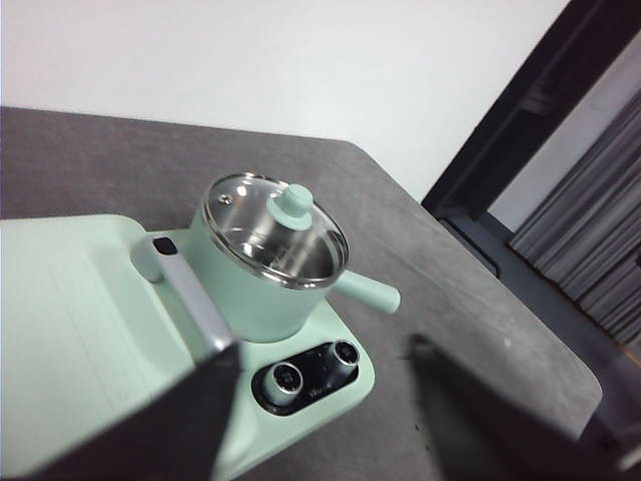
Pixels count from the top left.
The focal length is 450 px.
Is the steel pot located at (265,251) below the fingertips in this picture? No.
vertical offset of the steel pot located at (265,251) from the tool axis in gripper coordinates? Shift 8.4 centimeters down.
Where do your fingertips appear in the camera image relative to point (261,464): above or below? In the camera image, the fingertips are above point (261,464).
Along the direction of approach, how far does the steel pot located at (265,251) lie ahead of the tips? Estimated 28.2 centimeters.
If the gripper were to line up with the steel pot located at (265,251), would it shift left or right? Should be left.
